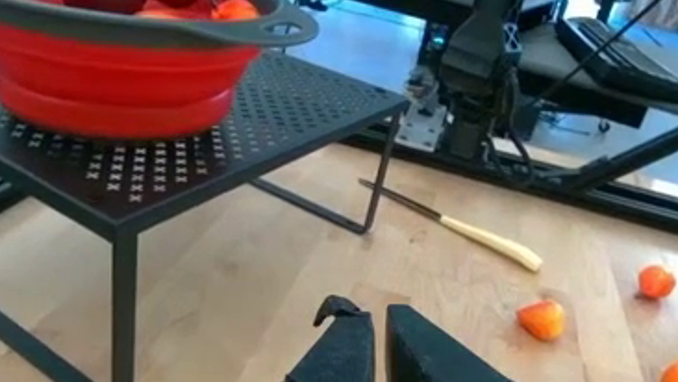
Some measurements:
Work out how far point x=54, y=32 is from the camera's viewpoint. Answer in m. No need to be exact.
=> Depth: 0.27 m.
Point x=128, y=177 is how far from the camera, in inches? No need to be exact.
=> That's 12 in.
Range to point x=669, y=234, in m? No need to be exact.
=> The camera is 0.70 m from point x=669, y=234.
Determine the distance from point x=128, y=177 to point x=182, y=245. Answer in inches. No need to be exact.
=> 8 in
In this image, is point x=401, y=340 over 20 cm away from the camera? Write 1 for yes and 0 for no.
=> 0
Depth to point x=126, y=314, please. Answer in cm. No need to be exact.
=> Close to 30 cm.
